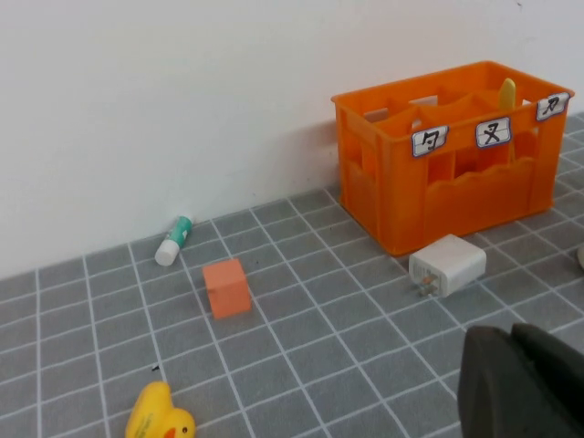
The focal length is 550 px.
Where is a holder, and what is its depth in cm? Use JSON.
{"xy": [474, 192], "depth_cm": 55.8}
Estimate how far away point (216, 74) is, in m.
0.59
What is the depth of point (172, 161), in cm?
62.1
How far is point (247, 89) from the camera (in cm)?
61.1
